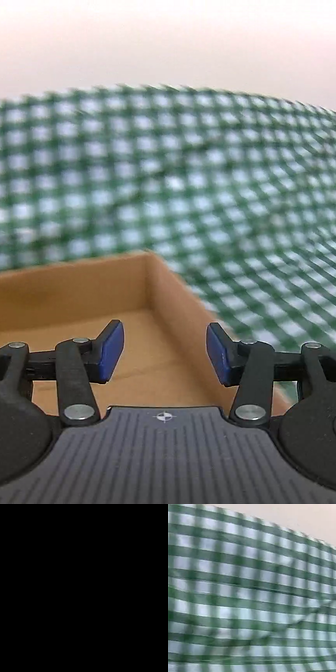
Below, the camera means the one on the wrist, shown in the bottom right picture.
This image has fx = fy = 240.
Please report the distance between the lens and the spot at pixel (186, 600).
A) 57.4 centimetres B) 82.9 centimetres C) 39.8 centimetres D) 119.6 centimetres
A
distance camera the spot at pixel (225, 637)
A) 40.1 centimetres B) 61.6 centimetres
B
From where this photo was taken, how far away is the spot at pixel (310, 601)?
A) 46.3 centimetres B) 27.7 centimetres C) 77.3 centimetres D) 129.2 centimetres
C
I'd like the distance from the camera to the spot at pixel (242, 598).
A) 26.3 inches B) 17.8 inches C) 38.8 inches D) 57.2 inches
A
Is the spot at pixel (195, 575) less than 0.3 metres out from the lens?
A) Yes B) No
B
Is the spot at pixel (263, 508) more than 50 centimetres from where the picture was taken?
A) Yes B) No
A
